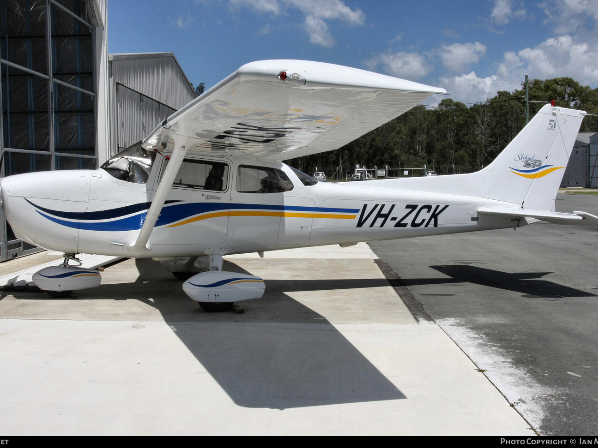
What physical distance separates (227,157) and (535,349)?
14.0 ft

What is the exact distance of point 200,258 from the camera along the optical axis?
801cm

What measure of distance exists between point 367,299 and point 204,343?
107 inches

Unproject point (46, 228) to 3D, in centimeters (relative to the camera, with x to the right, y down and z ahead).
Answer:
(-315, 6, 577)

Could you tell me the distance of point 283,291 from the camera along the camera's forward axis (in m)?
6.88

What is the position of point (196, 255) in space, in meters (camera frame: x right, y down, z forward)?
(-1.43, 0.44, 6.43)

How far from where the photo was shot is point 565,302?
630cm

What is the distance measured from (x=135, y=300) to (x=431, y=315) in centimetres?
385

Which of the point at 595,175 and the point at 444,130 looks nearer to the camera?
the point at 595,175

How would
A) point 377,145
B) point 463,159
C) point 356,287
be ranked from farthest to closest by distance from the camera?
point 377,145 > point 463,159 > point 356,287

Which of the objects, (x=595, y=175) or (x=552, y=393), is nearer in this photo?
(x=552, y=393)

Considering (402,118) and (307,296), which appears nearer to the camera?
(307,296)

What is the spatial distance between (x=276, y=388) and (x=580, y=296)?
5.17 metres

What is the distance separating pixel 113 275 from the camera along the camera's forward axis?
7890 millimetres

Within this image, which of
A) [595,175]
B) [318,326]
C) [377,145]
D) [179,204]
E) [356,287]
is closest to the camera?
[318,326]

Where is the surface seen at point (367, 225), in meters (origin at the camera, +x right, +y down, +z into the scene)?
(1.01, 0.03, 6.92)

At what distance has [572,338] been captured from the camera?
189 inches

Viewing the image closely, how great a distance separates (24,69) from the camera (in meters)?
9.87

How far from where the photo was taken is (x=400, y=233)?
711 cm

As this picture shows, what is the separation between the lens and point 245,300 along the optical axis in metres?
5.91

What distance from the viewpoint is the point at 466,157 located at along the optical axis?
2396 inches

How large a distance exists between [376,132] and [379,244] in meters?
63.9

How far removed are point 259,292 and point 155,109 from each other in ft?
40.9
